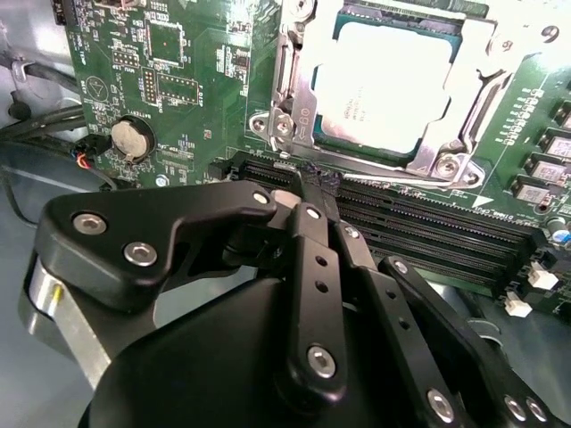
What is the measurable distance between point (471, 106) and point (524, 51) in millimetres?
22

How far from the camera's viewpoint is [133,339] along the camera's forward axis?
0.214ft

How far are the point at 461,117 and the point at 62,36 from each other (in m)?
0.193

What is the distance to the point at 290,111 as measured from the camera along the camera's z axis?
0.482ft

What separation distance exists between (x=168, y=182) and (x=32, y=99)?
102mm

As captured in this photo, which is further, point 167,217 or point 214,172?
point 214,172

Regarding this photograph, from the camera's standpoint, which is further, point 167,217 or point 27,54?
point 27,54

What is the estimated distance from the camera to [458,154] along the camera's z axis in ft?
0.453

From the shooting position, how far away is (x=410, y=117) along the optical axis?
0.133 metres

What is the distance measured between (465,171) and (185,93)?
127 mm

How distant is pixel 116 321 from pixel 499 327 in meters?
0.173

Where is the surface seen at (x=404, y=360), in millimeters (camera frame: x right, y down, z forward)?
(25, 30, 72)

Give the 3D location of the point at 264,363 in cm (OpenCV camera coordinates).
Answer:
(-0.4, 2.8, 6.6)

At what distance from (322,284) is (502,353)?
0.125m

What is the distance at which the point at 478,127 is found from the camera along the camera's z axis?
132 millimetres

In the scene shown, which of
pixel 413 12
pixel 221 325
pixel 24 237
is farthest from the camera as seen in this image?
pixel 24 237

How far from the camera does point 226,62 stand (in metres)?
0.148

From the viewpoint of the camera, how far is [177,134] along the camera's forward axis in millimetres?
176

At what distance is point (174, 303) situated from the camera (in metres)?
0.151

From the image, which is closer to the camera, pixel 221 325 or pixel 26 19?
pixel 221 325

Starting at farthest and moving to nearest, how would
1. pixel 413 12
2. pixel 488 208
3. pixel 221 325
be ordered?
pixel 488 208 > pixel 413 12 > pixel 221 325

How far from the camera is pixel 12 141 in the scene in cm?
21.6

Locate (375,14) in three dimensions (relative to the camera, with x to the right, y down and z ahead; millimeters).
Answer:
(31, -67, 119)
